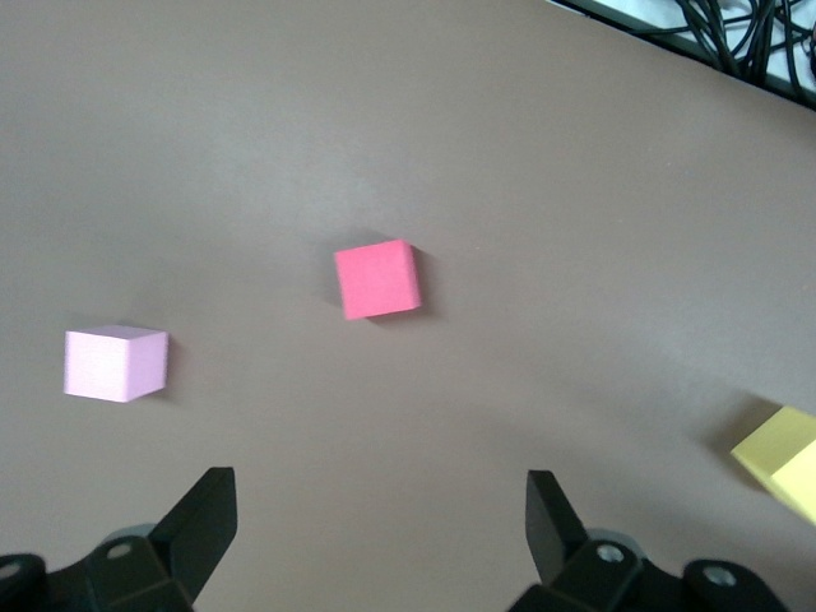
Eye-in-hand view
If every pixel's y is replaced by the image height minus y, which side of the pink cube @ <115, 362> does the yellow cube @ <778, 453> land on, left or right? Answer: right
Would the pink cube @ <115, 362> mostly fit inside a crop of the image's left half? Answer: yes
